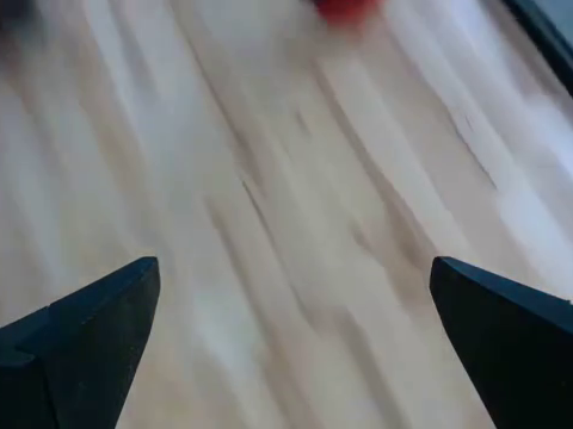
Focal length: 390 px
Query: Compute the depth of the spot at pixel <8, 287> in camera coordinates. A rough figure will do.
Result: 38 cm
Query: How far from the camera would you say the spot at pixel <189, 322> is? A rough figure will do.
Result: 37 cm
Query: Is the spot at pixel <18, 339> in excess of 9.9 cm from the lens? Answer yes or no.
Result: No
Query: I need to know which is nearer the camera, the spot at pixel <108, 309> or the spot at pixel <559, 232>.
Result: The spot at pixel <108, 309>
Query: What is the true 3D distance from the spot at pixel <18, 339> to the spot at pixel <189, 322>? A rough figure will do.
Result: 33 cm
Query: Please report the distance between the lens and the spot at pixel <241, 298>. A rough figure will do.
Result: 38 cm
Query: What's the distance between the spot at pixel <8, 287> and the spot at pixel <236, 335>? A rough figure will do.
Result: 24 cm
